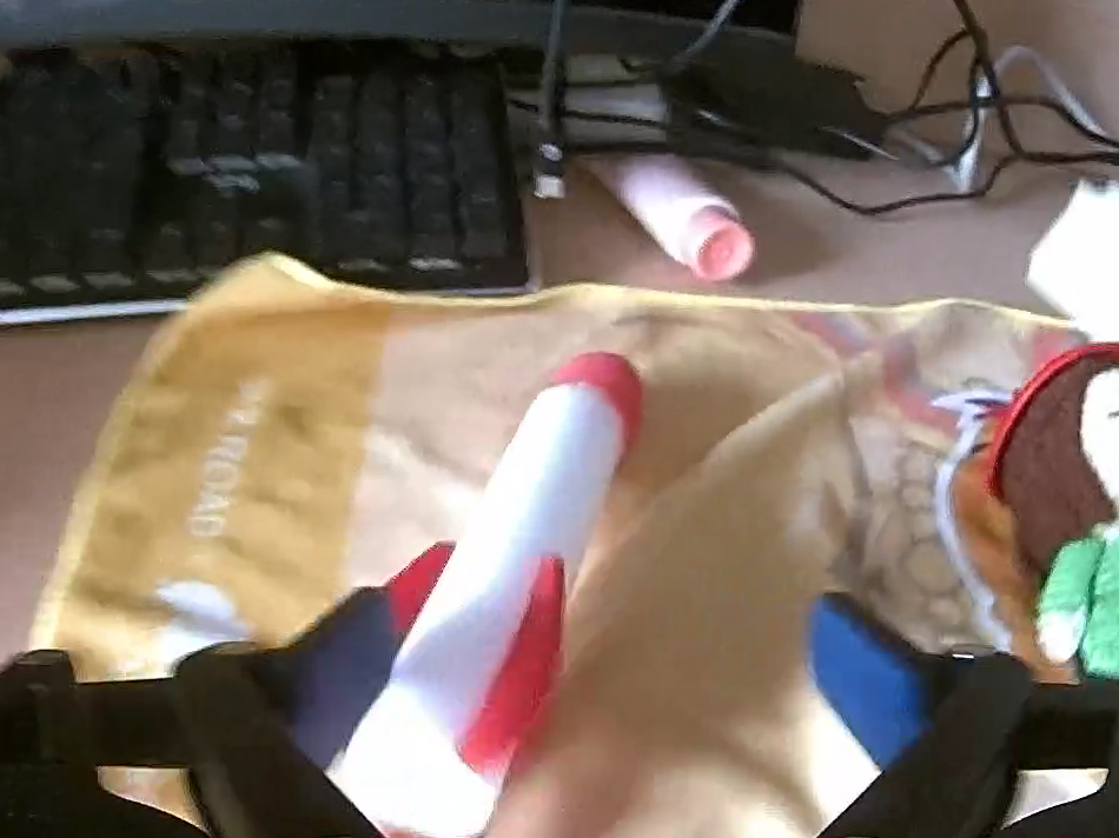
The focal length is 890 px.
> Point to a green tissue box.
I don't see any green tissue box in this image.
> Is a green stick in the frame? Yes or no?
no
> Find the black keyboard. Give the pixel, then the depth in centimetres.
(127, 181), 29.5 cm
